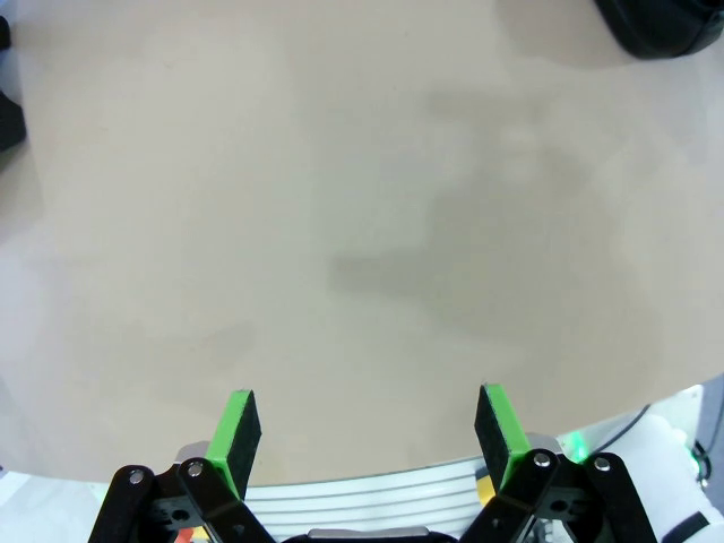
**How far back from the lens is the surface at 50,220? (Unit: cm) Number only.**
31.0

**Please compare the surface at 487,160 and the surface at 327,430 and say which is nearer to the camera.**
surface at 487,160

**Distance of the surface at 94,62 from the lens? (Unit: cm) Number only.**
26.3

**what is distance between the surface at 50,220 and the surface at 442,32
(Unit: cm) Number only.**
37.8

